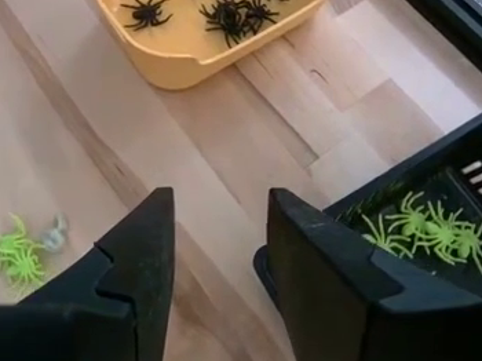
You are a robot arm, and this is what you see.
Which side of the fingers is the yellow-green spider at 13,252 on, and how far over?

From here, 10.5 cm left.

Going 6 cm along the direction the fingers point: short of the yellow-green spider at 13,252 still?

Yes

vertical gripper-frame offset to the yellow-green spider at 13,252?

Move 8.8 cm down.

